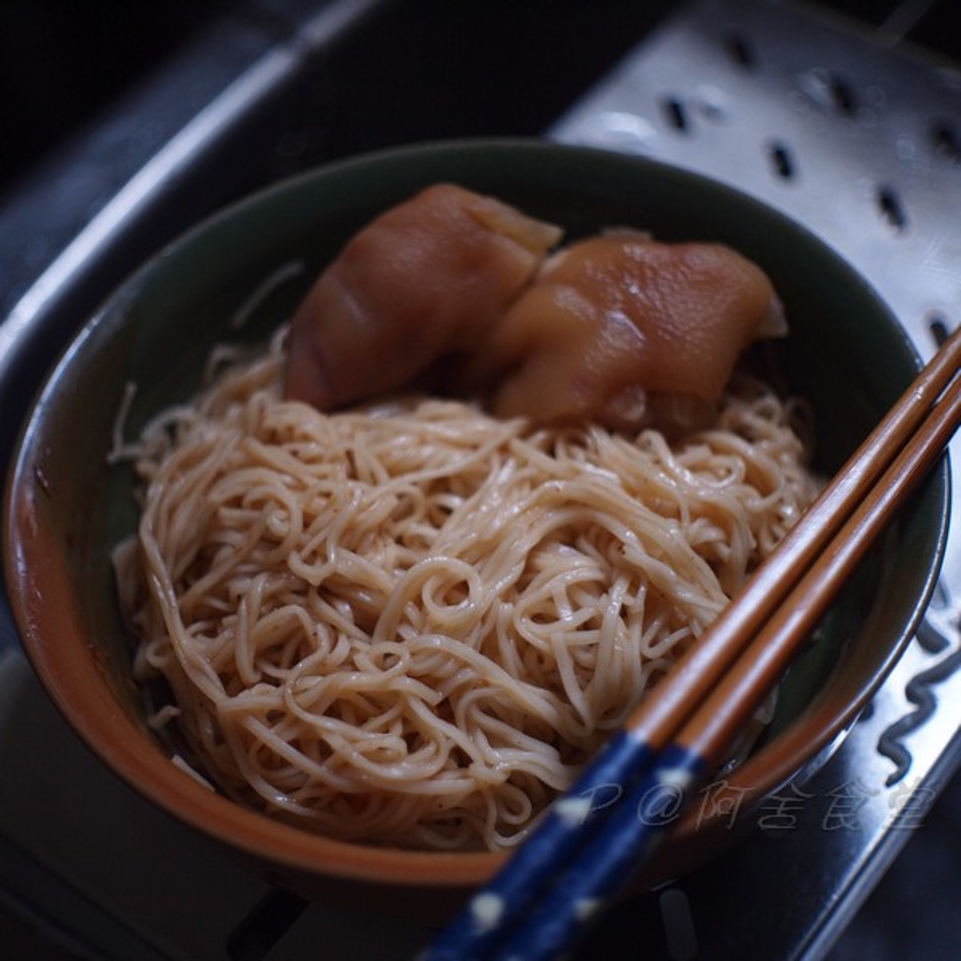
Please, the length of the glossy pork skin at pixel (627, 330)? About 6.1 centimetres
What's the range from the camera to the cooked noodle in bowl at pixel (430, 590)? About 31.9 centimetres
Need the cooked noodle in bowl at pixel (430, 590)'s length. About 12.9 centimetres
